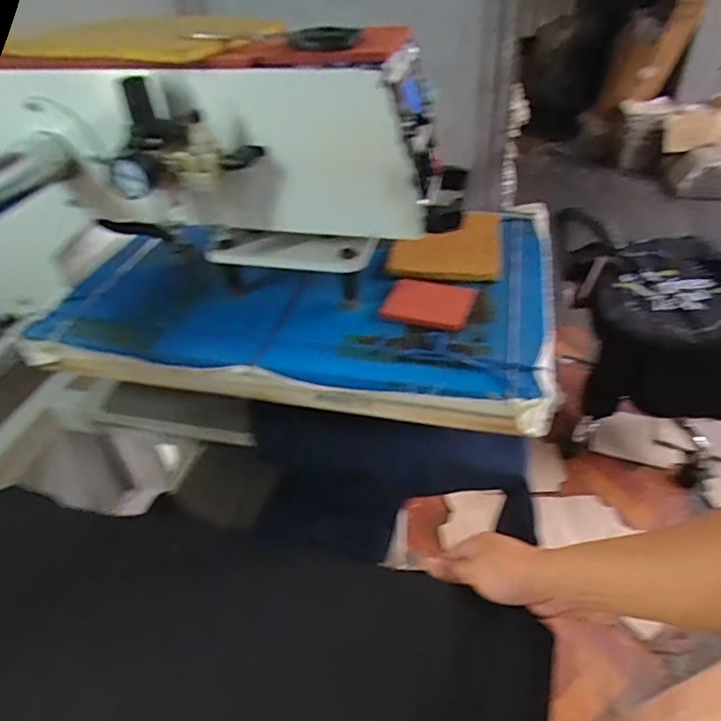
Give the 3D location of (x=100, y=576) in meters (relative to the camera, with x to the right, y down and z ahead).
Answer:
(-0.292, 0.243, 0.591)

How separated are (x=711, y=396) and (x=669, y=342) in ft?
1.024

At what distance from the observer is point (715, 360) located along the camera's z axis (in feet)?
5.069

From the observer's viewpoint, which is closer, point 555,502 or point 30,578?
point 30,578

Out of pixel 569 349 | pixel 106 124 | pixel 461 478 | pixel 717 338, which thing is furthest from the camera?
pixel 569 349

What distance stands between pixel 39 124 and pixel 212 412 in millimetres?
387

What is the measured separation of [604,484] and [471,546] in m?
1.369

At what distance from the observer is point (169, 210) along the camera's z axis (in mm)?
584

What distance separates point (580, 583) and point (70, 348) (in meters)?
0.602

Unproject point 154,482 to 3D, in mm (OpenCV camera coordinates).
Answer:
(-524, 311, 1336)

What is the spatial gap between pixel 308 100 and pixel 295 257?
0.173 m

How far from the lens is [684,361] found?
5.089ft

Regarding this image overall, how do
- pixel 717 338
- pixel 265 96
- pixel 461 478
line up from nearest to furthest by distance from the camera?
1. pixel 265 96
2. pixel 461 478
3. pixel 717 338

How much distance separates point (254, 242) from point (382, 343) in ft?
0.627

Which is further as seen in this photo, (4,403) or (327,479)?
(4,403)

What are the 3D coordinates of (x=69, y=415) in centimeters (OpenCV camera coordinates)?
(-51.2, 9.7, 92.3)

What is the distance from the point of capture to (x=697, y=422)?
1722 mm

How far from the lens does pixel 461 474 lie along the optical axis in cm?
64.1

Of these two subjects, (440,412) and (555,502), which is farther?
(555,502)

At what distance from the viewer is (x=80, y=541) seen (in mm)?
599

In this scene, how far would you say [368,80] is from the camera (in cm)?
47.0

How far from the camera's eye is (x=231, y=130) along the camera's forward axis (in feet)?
1.750

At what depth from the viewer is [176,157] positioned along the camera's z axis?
1.682 feet
